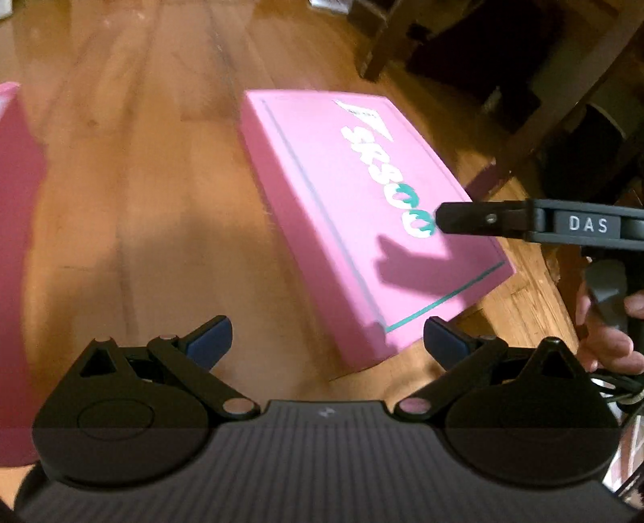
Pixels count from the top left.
Estimate the camera's range to pixel (316, 100).
Answer: 30 cm.
What depth would a depth sensor at the camera report for pixel (362, 41)?
Answer: 66 cm.
I want the one farther from the camera, pixel (318, 38) or pixel (341, 229).
Answer: Pixel (318, 38).
Tell me how far into the scene pixel (203, 427) sits, measured from the camera.
Answer: 5 cm.
Is pixel (96, 180) in front of pixel (530, 188), as seen from the camera?
Answer: Yes.
What's the length of the vector from pixel (530, 188) to pixel (96, 180)?
Answer: 74 cm.
